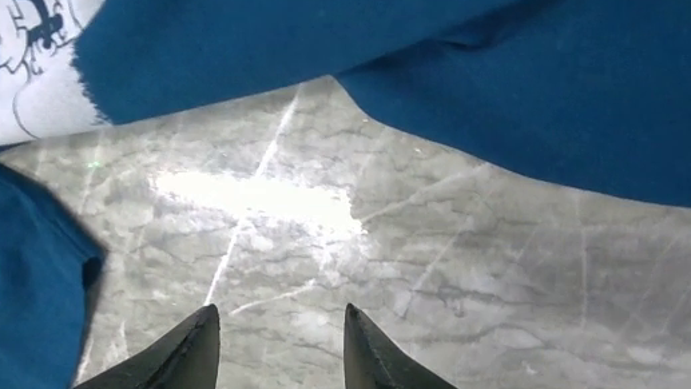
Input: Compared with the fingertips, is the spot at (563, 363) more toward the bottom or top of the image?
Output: bottom
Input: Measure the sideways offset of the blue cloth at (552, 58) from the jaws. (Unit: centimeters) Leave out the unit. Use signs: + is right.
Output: +8
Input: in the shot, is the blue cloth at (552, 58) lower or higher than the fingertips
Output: higher
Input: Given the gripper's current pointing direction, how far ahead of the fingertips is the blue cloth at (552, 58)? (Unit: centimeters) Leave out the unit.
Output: 6
